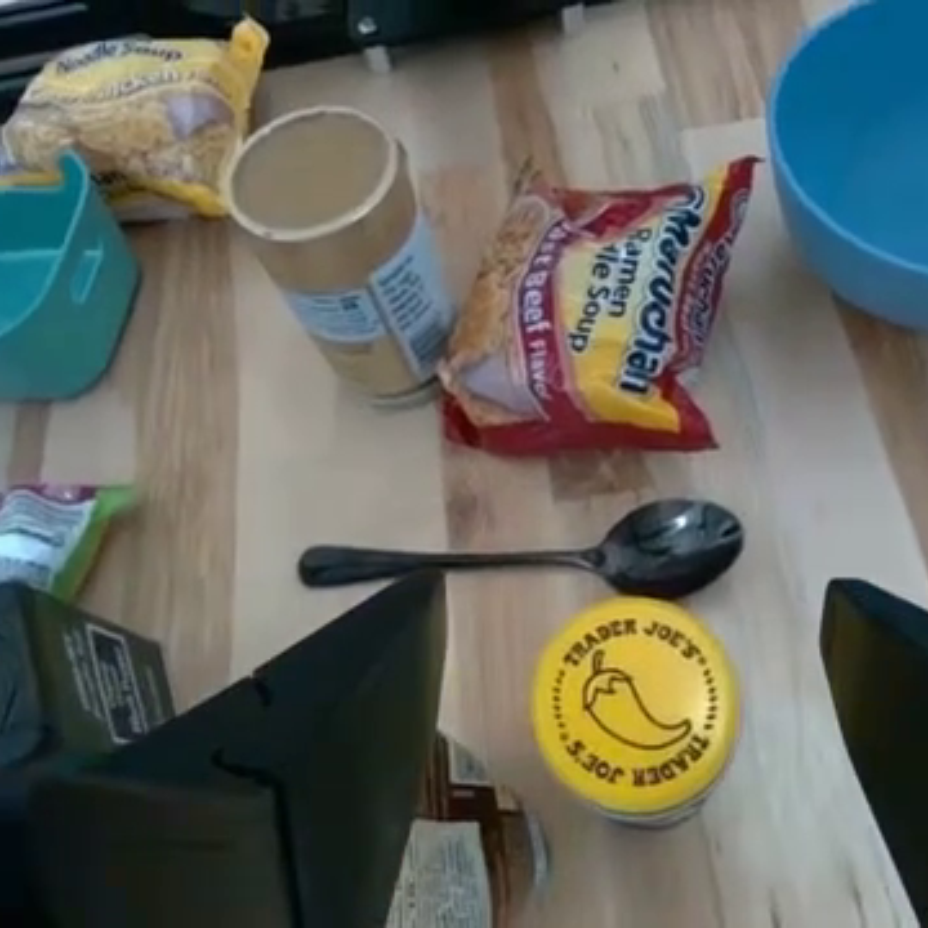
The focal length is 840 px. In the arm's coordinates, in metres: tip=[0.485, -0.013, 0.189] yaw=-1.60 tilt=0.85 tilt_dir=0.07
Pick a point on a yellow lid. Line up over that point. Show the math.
Yellow lid: at (638, 681)
Spot straight below the gripper: (652, 741)
Gap right in the image ≈ -0.002 m
Gap up in the image ≈ 0.013 m
Image right, in the arm's axes = (cos(yaw), sin(yaw)) = (cos(-1.60), sin(-1.60)) = (-0.029, -1.000)
Image up, in the arm's axes = (-sin(yaw), cos(yaw)) = (1.000, -0.029)
Move = gap right * image right + gap up * image up = -0.002 * (-0.029, -1.000) + 0.013 * (1.000, -0.029) = (0.013, 0.002) m
Goal = tip + move = (0.485, -0.013) + (0.013, 0.002) = (0.498, -0.011) m
Distance to move = sqrt(0.013^2 + 0.002^2) = 0.013 m
Lined up before the move (within 0.02 m)? 0.013 < 0.02, so yes
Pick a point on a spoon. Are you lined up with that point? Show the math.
Spoon: at (671, 545)
Spot straight below the gripper: (652, 741)
Gap right in the image ≈ 0.010 m
Gap up in the image ≈ 0.082 m
Image right, in the arm's axes = (cos(yaw), sin(yaw)) = (cos(-1.60), sin(-1.60)) = (-0.029, -1.000)
Image up, in the arm's axes = (-sin(yaw), cos(yaw)) = (1.000, -0.029)
Move = gap right * image right + gap up * image up = 0.010 * (-0.029, -1.000) + 0.082 * (1.000, -0.029) = (0.082, -0.012) m
Goal = tip + move = (0.485, -0.013) + (0.082, -0.012) = (0.567, -0.025) m
Distance to move = sqrt(0.082^2 + (-0.012)^2) = 0.083 m
Lined up (within 0.02 m)? 0.083 >= 0.02, so no
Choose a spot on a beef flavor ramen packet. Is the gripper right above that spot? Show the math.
Beef flavor ramen packet: at (586, 323)
Spot straight below the gripper: (652, 741)
Gap right in the image ≈ -0.018 m
Gap up in the image ≈ 0.156 m
Image right, in the arm's axes = (cos(yaw), sin(yaw)) = (cos(-1.60), sin(-1.60)) = (-0.029, -1.000)
Image up, in the arm's axes = (-sin(yaw), cos(yaw)) = (1.000, -0.029)
Move = gap right * image right + gap up * image up = -0.018 * (-0.029, -1.000) + 0.156 * (1.000, -0.029) = (0.157, 0.013) m
Goal = tip + move = (0.485, -0.013) + (0.157, 0.013) = (0.642, 0.000) m
Distance to move = sqrt(0.157^2 + 0.013^2) = 0.158 m
Lined up (within 0.02 m)? 0.158 >= 0.02, so no
